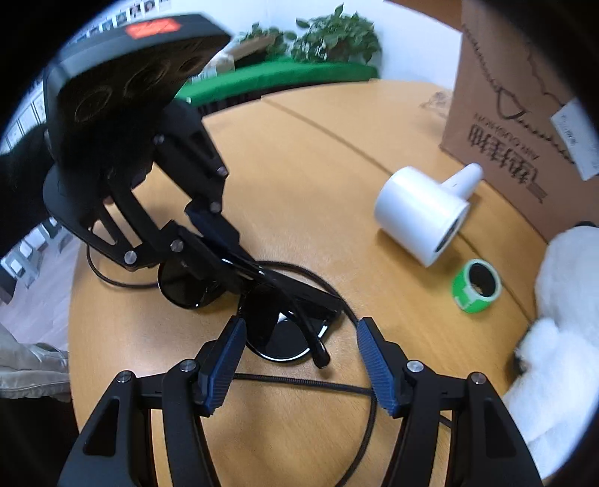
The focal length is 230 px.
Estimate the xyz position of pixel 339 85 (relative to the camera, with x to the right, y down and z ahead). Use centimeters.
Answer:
(10.8, -46.9, 50.1)

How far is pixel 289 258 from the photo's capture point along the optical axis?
0.656ft

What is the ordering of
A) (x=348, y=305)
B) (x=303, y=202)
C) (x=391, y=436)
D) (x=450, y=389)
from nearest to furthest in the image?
(x=450, y=389), (x=391, y=436), (x=348, y=305), (x=303, y=202)

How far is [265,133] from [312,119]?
9.3 cm

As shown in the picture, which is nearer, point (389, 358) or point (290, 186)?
point (389, 358)

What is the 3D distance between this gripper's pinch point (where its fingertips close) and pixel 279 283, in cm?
3.4

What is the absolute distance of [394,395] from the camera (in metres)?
0.066

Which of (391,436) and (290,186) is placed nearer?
(391,436)

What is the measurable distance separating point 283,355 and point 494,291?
0.580ft

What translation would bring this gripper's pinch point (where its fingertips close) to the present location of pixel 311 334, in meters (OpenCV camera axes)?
(0.006, 0.015, 0.016)

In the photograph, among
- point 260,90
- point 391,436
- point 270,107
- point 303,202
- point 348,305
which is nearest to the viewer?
point 391,436

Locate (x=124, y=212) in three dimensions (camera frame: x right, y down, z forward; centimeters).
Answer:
(-9.3, -2.3, 9.4)

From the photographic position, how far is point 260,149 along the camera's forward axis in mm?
309

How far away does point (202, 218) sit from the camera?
13.5cm

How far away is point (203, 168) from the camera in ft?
0.428

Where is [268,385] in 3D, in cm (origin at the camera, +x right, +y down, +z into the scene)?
(-2.2, 9.1, 14.2)

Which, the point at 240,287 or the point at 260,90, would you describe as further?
the point at 260,90

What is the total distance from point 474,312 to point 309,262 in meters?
0.156

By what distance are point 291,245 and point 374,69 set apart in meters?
1.241

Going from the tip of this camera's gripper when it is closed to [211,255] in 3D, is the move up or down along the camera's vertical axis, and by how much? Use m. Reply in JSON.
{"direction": "up", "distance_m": 0.036}

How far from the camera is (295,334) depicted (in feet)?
0.510

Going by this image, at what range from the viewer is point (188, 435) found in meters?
0.045

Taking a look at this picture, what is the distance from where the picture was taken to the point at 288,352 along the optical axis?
0.494 ft

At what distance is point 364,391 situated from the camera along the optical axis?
13.1 cm

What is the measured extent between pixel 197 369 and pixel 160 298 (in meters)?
0.145

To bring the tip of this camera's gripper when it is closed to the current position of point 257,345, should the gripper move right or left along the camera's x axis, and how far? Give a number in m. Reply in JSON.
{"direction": "left", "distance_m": 0.032}

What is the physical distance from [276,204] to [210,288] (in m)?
0.116
